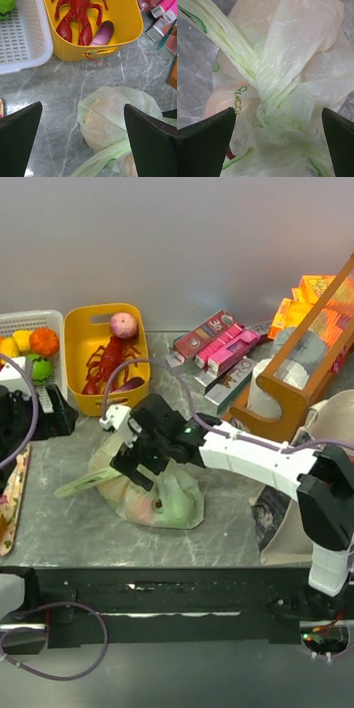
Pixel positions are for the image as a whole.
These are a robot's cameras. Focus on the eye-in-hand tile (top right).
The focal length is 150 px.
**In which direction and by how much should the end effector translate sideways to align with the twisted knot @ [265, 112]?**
For the twisted knot @ [265, 112]: 0.011 m to the left.

